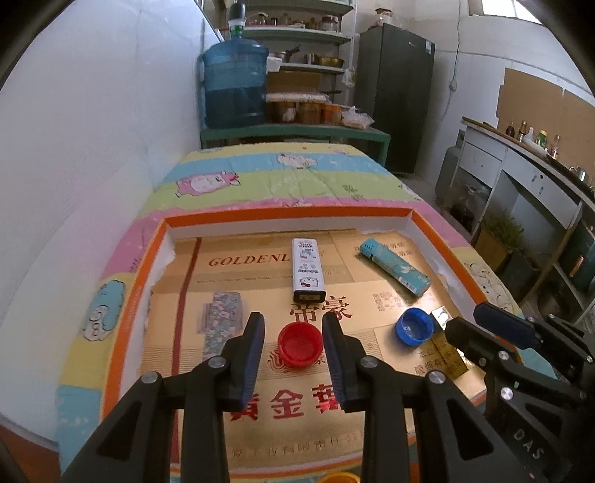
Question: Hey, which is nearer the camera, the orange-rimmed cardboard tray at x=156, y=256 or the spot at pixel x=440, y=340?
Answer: spot at pixel x=440, y=340

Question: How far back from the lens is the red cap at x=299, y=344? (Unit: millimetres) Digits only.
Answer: 149

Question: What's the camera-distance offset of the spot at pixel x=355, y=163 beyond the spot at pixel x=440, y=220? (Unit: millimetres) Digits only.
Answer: 166

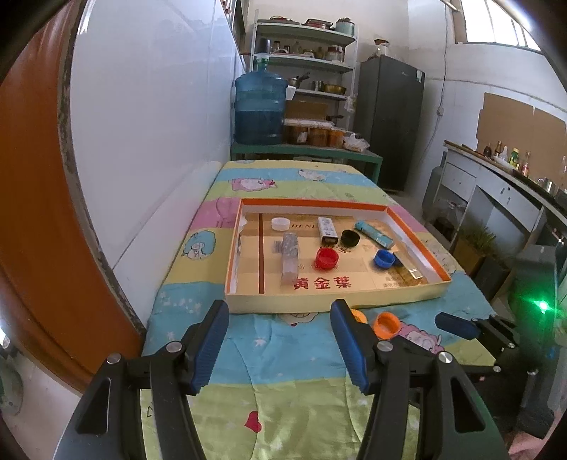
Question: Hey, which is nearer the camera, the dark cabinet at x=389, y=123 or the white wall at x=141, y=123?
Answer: white wall

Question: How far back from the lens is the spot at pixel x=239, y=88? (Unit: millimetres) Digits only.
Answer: 825

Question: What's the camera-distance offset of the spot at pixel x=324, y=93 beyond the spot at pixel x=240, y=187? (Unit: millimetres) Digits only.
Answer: 1163

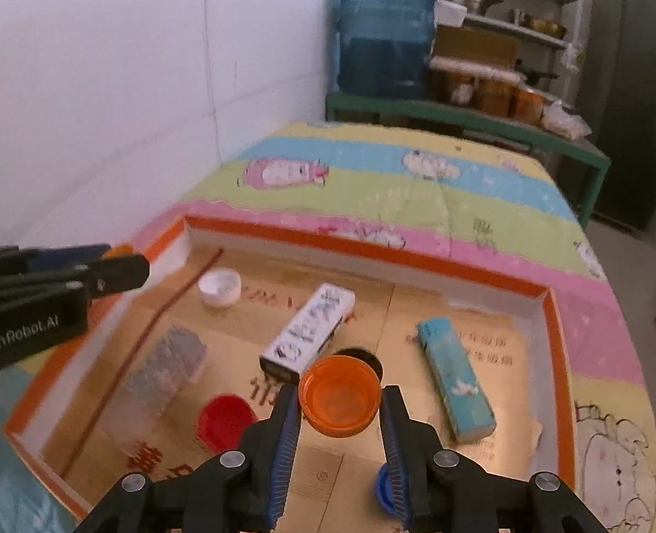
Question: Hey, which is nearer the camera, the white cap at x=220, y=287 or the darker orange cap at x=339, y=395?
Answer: darker orange cap

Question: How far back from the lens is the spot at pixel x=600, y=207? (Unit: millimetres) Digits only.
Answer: 1447

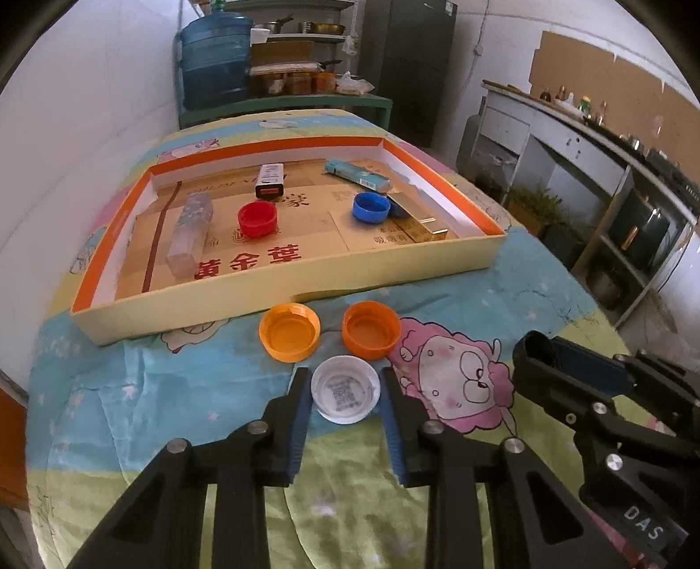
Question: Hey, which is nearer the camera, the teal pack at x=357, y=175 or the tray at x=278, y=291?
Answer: tray

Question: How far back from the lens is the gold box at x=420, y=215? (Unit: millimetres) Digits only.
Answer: 206

